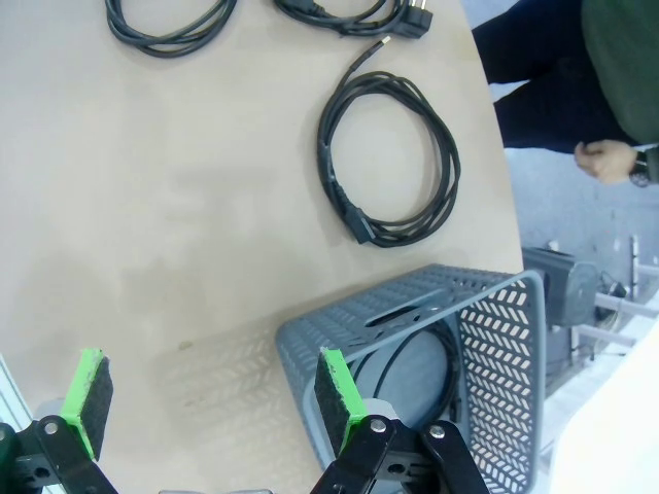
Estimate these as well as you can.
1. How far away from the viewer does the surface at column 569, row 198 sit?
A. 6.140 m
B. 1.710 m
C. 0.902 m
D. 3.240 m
B.
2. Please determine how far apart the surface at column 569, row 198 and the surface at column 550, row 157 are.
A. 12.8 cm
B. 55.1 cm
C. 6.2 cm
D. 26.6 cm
D.
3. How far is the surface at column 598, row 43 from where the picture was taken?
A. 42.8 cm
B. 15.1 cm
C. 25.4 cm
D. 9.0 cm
A.
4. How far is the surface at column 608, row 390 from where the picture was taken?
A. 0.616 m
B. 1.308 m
A.
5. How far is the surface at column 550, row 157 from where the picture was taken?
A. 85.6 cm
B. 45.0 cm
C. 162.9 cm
C.
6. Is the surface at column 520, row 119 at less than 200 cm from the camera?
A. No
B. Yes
B.
